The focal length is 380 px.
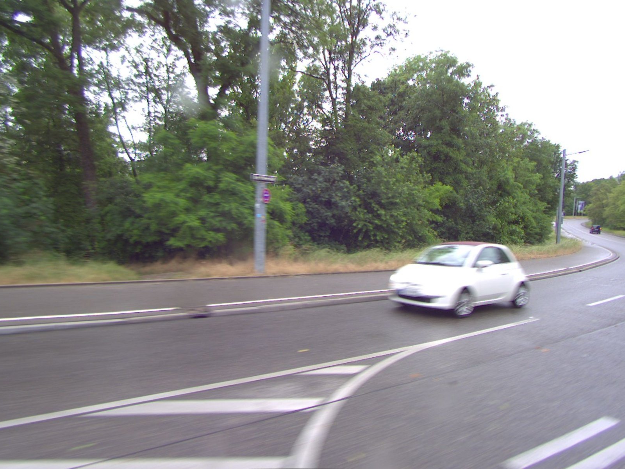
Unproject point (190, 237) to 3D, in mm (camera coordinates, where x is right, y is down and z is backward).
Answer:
(-4187, 107, -13026)

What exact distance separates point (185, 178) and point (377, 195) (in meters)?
10.6

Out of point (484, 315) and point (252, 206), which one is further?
point (252, 206)

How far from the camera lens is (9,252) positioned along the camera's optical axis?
11759mm

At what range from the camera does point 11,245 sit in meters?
10.5

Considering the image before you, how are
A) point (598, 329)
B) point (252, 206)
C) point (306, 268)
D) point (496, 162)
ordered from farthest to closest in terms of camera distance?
point (496, 162) > point (252, 206) > point (306, 268) > point (598, 329)

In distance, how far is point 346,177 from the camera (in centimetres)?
2242

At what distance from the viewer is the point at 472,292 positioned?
26.3 feet

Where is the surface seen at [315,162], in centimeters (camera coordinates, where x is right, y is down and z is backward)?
(16, -395, -2182)

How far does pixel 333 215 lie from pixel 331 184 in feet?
5.37

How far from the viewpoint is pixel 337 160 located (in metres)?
23.1

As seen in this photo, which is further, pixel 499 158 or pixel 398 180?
pixel 499 158

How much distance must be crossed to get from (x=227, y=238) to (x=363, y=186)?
8875mm

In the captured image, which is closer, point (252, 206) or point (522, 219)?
point (252, 206)

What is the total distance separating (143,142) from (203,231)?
4.72 m

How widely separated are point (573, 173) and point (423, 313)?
63098 millimetres

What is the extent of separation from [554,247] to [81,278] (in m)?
31.3

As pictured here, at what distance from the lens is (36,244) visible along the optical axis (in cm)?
1310

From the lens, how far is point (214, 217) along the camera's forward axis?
516 inches

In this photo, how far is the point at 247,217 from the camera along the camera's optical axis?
13417 mm

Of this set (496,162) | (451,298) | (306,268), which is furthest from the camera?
(496,162)

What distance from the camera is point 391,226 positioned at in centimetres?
2012

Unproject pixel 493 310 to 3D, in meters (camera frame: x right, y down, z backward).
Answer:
(3.92, 1.58, -8.46)
